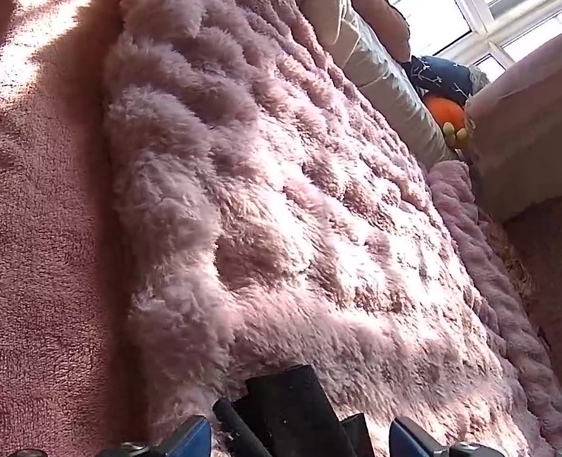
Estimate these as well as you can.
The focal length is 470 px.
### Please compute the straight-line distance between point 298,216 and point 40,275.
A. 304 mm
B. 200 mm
B. 200 mm

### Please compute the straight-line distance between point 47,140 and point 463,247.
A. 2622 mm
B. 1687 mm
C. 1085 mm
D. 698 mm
C. 1085 mm

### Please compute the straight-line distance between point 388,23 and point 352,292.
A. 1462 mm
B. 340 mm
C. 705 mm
A. 1462 mm

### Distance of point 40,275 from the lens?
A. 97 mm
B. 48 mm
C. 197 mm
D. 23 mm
C. 197 mm

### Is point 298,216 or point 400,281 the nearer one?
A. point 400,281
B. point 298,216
B. point 298,216

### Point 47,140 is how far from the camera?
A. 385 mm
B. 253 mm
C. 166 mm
B. 253 mm

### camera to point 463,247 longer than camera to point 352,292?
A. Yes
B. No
A. Yes

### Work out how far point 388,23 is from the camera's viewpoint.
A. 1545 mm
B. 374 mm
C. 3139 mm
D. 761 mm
A. 1545 mm

